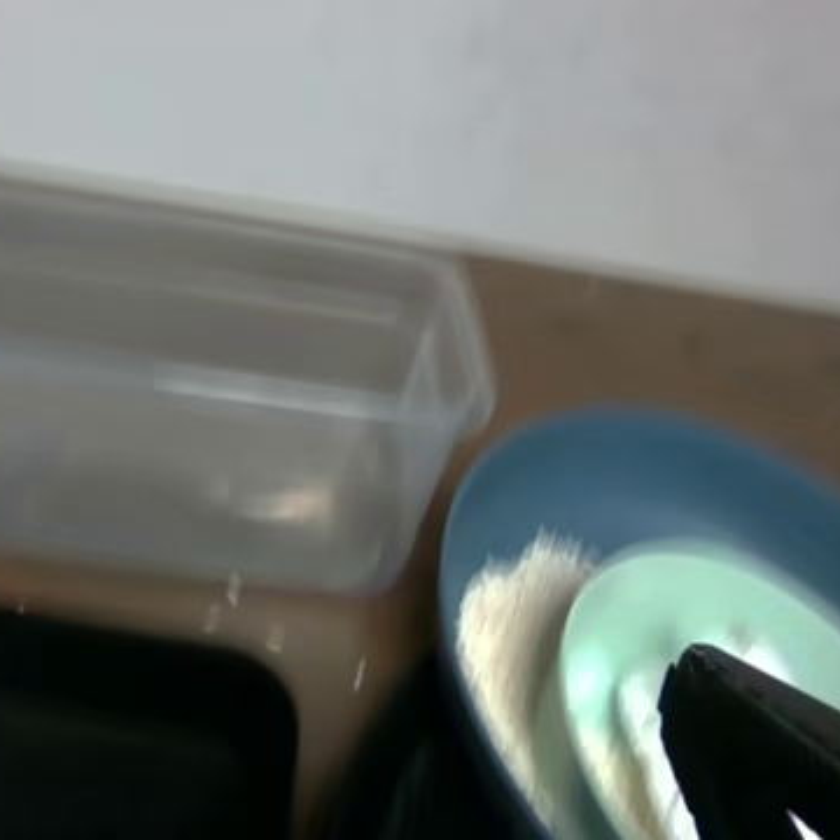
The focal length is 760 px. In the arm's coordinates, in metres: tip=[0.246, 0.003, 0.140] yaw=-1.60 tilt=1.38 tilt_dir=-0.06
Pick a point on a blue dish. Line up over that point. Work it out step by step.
Blue dish: pixel (612, 477)
Spot straight below the gripper: below the image
Error right in the image ≈ 0.144 m
Error up in the image ≈ 0.180 m
Image right, in the arm's axes = (cos(yaw), sin(yaw)) = (cos(-1.60), sin(-1.60)) = (-0.029, -1.000)
Image up, in the arm's axes = (-sin(yaw), cos(yaw)) = (1.000, -0.029)
Move = error right × image right + error up × image up = 0.144 × (-0.029, -1.000) + 0.180 × (1.000, -0.029) = (0.176, -0.149) m
Goal = tip + move = (0.246, 0.003) + (0.176, -0.149) = (0.422, -0.146) m
Distance to move = √(0.176² + (-0.149)²) = 0.231 m
Lined up to begin with (within 0.02 m)? 0.231 ≥ 0.02, so no
